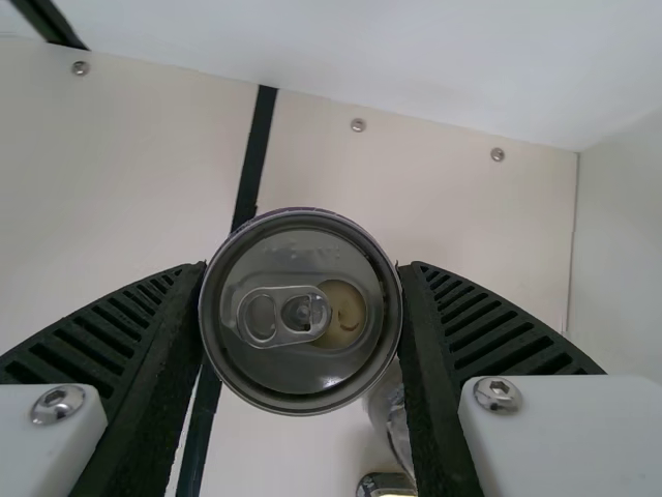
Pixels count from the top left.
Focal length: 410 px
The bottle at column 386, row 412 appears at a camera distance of 25.2 centimeters.
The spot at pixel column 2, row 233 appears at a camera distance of 33.4 centimeters.
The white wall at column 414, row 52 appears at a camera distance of 30.3 centimeters.
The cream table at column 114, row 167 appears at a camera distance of 35.2 centimeters.
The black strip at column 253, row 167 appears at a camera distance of 36.6 centimeters.
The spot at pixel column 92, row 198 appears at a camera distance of 34.6 centimeters.
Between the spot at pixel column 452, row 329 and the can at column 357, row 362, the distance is 2.9 centimeters.
